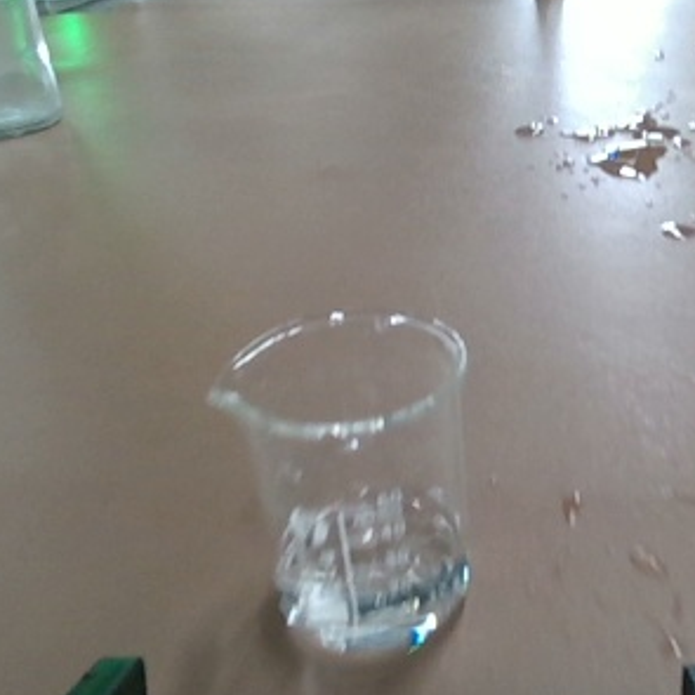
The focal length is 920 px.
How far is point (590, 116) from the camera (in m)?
0.553
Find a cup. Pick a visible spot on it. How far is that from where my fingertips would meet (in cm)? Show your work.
Where the fingertips would meet: pixel (421, 682), depth ≈ 16.4 cm
Cup: pixel (352, 512), depth ≈ 21.1 cm
Ahead = object depth - fingertip depth = 21.1 - 16.4 = 4.7 cm
Right of the fingertips ≈ -1.9 cm
Down from the fingertips ≈ -2.2 cm
Distance = √(ahead² + right² + down²) = √(4.7² + (-1.9)² + (-2.2)²) = 5.5 cm
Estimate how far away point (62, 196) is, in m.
0.464
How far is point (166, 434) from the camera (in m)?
0.269
